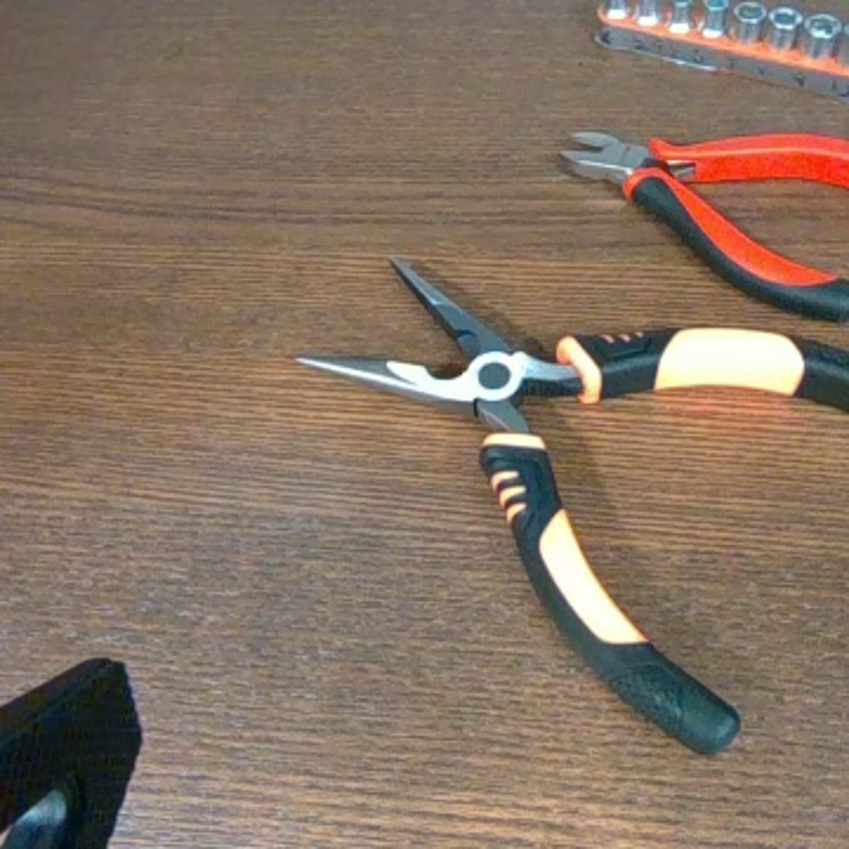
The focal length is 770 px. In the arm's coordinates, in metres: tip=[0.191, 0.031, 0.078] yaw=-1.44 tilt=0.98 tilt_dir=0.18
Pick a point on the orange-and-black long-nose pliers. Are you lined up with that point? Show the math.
Orange-and-black long-nose pliers: pixel (607, 366)
Where the gripper would land if lowered straight down: (527, 776)
Error right in the picture ≈ 0.024 m
Error up in the picture ≈ 0.101 m
Picture right, in the arm's axes = (cos(yaw), sin(yaw)) = (cos(-1.44), sin(-1.44)) = (0.130, -0.991)
Picture up, in the arm's axes = (-sin(yaw), cos(yaw)) = (0.991, 0.130)
Move = error right × picture right + error up × picture up = 0.024 × (0.130, -0.991) + 0.101 × (0.991, 0.130) = (0.103, -0.011) m
Goal = tip + move = (0.191, 0.031) + (0.103, -0.011) = (0.294, 0.020) m
Distance to move = √(0.103² + (-0.011)²) = 0.104 m
Lined up (within 0.02 m)? 0.104 ≥ 0.02, so no
